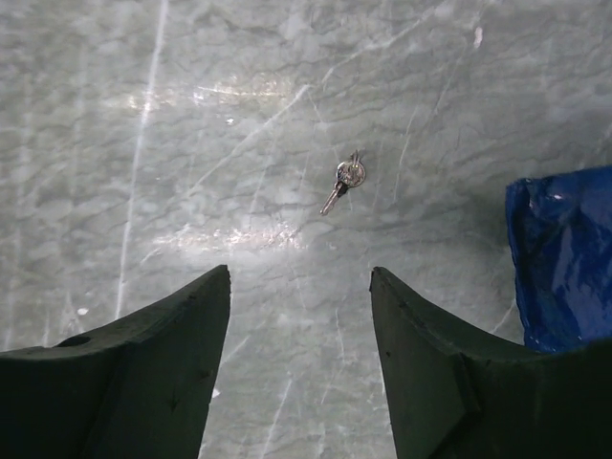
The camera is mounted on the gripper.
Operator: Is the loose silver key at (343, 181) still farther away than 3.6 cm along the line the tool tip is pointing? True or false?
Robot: True
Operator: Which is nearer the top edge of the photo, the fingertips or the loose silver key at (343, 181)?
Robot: The loose silver key at (343, 181)
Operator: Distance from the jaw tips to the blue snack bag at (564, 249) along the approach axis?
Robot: Around 1.3 cm
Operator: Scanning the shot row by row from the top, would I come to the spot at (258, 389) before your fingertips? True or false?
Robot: False
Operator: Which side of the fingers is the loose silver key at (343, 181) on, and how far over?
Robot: Right by 2.1 cm
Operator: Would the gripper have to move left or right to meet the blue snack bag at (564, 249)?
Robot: Right
